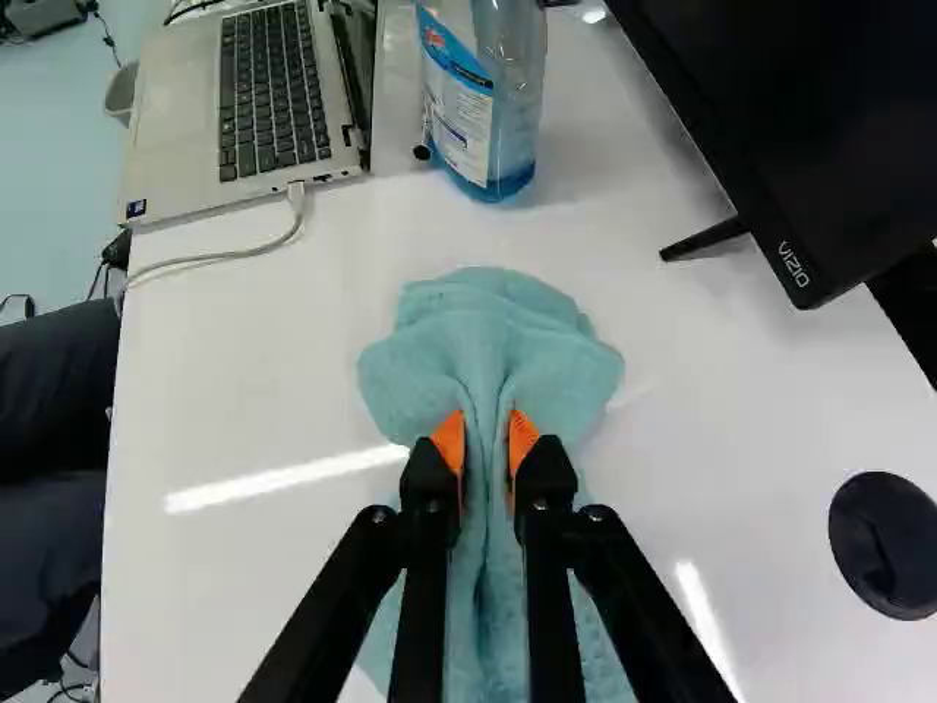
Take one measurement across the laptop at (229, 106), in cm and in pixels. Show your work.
Actual span: about 25.0 cm
Endpoints: (129, 130), (372, 73)
Span in the image = sqrt((372 - 129)^2 + (130 - 73)^2) = 250 px
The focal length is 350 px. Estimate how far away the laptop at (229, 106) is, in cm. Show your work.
Depth = focal length * actual span / span in the image = 350 * 25.0 / 250 = 35.0 cm
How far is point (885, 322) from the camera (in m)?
0.270
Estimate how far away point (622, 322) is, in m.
0.273
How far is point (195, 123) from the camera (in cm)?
33.8
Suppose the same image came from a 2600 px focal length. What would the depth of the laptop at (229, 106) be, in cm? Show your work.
Depth = focal length * actual span / span in the image = 2600 * 25.0 / 250 = 260.0 cm
